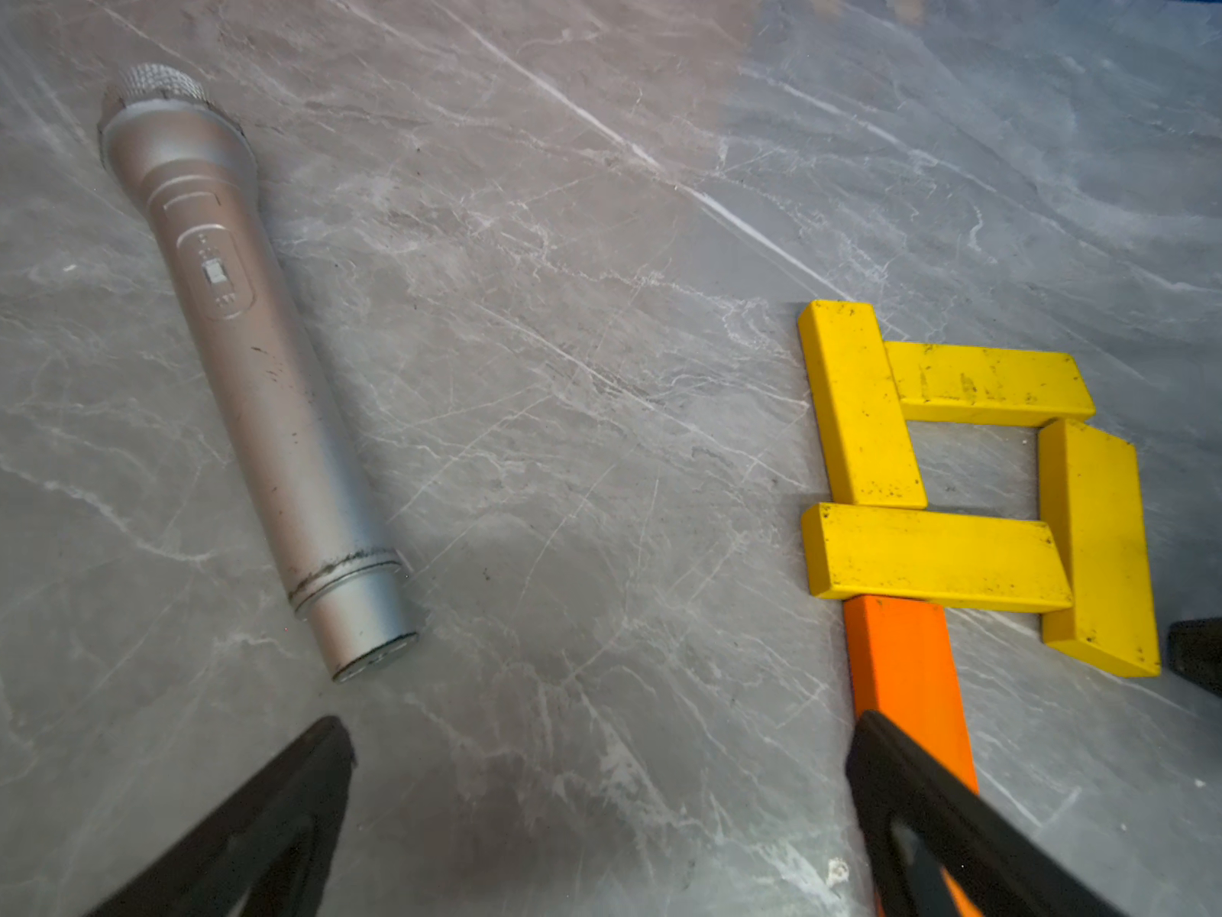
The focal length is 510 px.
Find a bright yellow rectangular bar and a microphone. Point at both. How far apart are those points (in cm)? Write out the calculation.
Bright yellow rectangular bar: at (1105, 632), depth: about 17.9 cm
Microphone: at (173, 147), depth: about 18.5 cm
Difference across the image: about 36.8 cm
Depth difference = 18.5 - 17.9 = 0.6 cm
Straight-line distance = sqrt(difference across the image^2 + depth difference^2) = sqrt(36.8^2 + 0.6^2) = 36.8 cm
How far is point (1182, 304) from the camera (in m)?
0.276
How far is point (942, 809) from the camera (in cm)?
7.3
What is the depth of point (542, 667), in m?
0.167
